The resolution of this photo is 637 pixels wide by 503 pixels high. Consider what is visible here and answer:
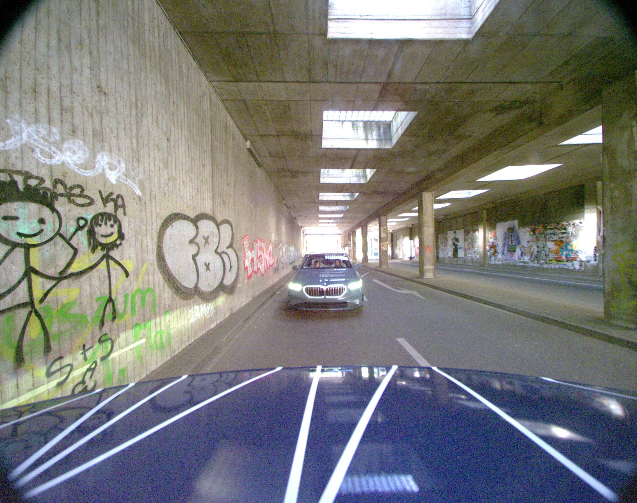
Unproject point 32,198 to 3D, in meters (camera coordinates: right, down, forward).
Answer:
(-2.16, -0.42, 1.69)

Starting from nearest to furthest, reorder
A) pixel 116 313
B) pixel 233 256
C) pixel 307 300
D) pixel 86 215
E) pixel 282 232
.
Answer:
pixel 86 215 → pixel 116 313 → pixel 307 300 → pixel 233 256 → pixel 282 232

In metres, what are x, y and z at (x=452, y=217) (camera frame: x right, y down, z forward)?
(12.92, -3.51, 21.75)

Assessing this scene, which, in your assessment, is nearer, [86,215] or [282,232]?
[86,215]

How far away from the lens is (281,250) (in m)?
13.1

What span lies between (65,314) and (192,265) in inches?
77.7

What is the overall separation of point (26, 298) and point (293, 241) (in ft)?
58.8

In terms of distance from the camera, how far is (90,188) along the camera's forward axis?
6.98 feet

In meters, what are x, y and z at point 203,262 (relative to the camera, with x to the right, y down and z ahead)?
(-2.18, 0.16, 4.21)

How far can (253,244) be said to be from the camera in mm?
7456

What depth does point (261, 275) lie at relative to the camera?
843cm

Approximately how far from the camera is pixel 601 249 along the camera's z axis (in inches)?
153

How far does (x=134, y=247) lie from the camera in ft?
8.57

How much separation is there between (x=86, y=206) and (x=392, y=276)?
42.3 feet

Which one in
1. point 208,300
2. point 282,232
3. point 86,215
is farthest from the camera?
point 282,232

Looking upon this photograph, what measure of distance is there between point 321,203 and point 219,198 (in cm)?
1063

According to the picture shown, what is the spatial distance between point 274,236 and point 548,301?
1037 cm

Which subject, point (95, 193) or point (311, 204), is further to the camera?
point (311, 204)

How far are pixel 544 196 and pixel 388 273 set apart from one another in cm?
986

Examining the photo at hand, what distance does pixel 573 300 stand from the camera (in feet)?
21.7

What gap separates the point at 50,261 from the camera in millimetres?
1781

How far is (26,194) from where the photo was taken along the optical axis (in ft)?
5.40
